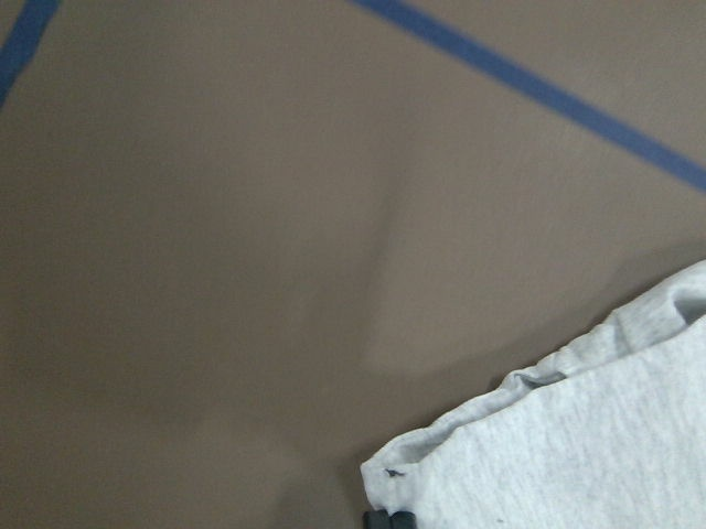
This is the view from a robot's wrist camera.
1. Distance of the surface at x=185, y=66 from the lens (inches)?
7.2 inches
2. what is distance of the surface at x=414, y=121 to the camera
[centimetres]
19.3 centimetres
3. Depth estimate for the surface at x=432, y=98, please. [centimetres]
19.6 centimetres
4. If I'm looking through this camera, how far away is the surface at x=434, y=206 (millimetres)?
195 millimetres
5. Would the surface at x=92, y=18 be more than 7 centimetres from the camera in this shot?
Yes
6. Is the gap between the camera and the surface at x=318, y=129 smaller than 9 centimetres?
No
